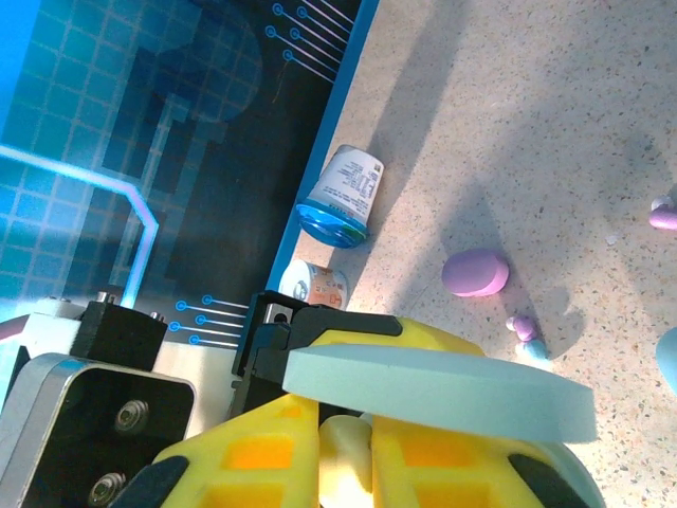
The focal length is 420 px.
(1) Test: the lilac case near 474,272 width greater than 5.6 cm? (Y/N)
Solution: N.
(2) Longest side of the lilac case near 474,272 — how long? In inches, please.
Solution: Looks like 2.4 in.
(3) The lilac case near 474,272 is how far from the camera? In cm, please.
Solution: Roughly 36.4 cm.
